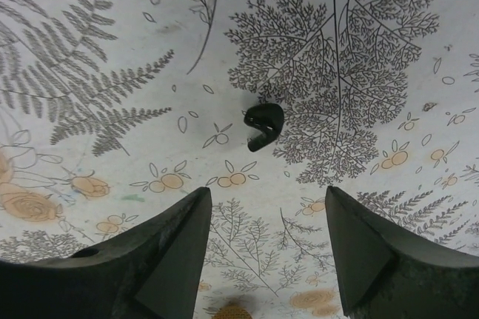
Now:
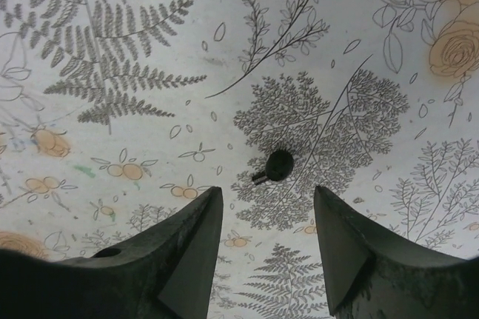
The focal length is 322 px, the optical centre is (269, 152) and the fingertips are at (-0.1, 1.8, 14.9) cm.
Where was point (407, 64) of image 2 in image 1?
out of view
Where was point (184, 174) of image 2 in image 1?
[219, 162]
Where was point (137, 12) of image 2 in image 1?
[64, 20]
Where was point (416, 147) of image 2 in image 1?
[474, 2]
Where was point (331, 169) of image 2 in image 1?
[374, 85]
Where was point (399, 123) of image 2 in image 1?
out of view
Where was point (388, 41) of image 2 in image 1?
out of view
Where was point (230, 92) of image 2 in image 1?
[207, 53]
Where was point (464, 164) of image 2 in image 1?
out of view
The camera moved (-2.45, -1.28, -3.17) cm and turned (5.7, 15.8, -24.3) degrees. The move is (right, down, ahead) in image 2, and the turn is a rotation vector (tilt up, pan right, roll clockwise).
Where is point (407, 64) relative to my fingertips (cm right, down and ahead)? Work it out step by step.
Match in image 1: out of view, so can't triangulate
Estimated depth: about 15.2 cm
Right of the camera = (x - centre x) * depth / focal length = (407 - 269) * 15.2 / 322 = 6.5 cm
Down from the camera = (y - centre y) * depth / focal length = (64 - 152) * 15.2 / 322 = -4.2 cm
From the fingertips = (right, down, depth) - fingertips = (6.5, -4.2, 15.2) - (-0.1, 1.8, 14.9) = (6.6, -6.0, 0.3) cm
If I closed now, would that point be between the fingertips? no
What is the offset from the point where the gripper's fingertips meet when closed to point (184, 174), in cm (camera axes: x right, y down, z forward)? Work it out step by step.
Match in image 1: (219, 162)
Lens distortion: small
With the camera's turn undone = (219, 162) rotated by (-5.7, -15.8, 24.3) degrees = (117, 152)
Shift in x = 117 - 184 = -67 px
Pixels from centre = 117 - 269 = -152 px
Depth = (focal length * move right - pixels from centre * move ahead) / shift = (322 * (-2.45) - (-152) * (-3.17)) / (-67) = (-788.9 - 481.84) / (-67) = -1270.74 / (-67) = 19.0 cm
Right of the camera = (x - centre x) * depth / focal length = (184 - 269) * 19.0 / 322 = -5.0 cm
Down from the camera = (y - centre y) * depth / focal length = (174 - 152) * 19.0 / 322 = 1.3 cm
From the fingertips = (right, down, depth) - fingertips = (-5.0, 1.3, 19.0) - (-0.1, 1.8, 14.9) = (-4.9, -0.5, 4.1) cm
If I closed now, would that point be between the fingertips? no
